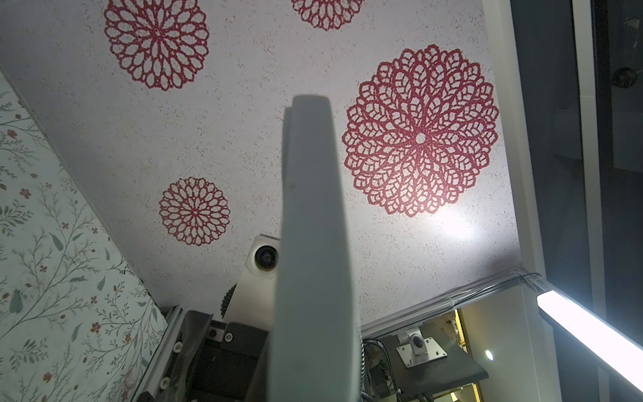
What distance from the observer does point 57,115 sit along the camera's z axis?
53.7 centimetres

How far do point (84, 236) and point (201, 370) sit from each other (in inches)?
24.12

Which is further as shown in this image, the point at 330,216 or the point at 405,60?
the point at 405,60

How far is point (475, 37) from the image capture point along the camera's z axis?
61.0cm

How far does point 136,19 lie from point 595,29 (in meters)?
1.986

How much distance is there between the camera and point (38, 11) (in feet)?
1.546

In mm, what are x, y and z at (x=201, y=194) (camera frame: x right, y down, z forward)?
(-298, -17, 641)

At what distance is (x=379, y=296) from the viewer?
81.2 centimetres

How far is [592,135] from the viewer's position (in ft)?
5.382

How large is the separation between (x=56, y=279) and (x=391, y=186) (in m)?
0.699

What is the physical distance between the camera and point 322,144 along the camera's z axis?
7.2 centimetres

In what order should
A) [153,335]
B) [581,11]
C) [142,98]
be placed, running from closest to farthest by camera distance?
[142,98] → [153,335] → [581,11]

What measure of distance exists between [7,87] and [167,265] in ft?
1.533

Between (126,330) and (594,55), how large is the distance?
2.208m

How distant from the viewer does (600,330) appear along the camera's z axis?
2.023 ft

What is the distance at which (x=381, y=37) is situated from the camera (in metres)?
0.582

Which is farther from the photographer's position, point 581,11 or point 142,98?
point 581,11

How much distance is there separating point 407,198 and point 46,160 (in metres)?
0.791

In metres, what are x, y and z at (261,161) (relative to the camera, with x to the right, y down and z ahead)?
(-0.147, -0.091, 0.635)

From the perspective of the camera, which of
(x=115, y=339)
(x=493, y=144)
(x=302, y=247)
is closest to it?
(x=302, y=247)

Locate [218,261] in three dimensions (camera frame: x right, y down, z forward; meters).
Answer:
(-0.278, 0.147, 0.706)

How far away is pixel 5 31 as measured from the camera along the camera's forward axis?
47.2cm

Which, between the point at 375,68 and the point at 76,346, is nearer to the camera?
the point at 76,346
